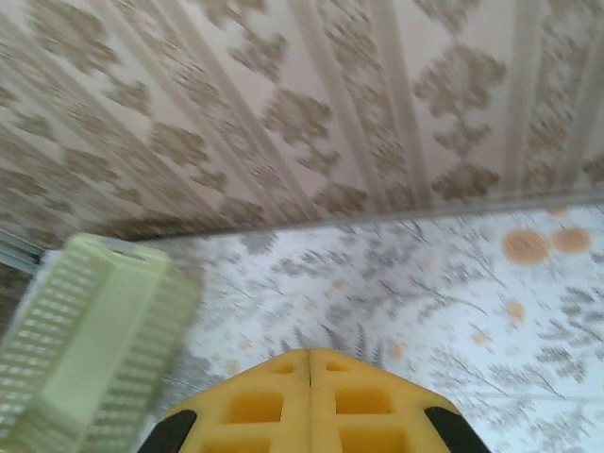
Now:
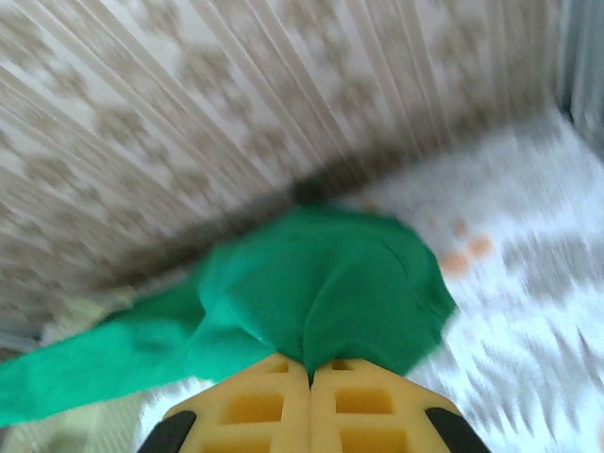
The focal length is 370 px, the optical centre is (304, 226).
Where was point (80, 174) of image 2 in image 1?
[124, 56]
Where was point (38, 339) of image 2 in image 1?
[38, 261]
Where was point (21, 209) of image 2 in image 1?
[23, 91]
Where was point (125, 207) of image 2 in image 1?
[182, 130]
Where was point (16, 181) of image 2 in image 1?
[15, 40]
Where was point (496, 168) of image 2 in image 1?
out of view
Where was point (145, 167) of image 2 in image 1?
[236, 72]
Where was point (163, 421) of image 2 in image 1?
on the gripper
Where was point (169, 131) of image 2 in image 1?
[304, 12]
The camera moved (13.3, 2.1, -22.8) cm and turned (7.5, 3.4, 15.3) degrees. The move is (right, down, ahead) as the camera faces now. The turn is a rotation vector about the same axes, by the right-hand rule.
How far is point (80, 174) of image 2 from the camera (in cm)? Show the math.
Same point in image 1: (124, 56)
Lens distortion: small
With the camera's turn undone = (124, 56) rotated by (-7.5, -3.4, -15.3) degrees = (72, 161)
Disparity in y = 161 - 174 = -13 px
Pixels from centre = 161 - 226 = -65 px
Depth = (focal length · move down - pixels from centre · move ahead) / disparity = (370 · 2.1 - (-65) · (-22.8)) / (-13) = (777 - 1482) / (-13) = -705 / (-13) = 54.2 cm
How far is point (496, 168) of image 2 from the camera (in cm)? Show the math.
Same point in image 1: out of view, so can't triangulate
Estimated depth ≈ 52.3 cm
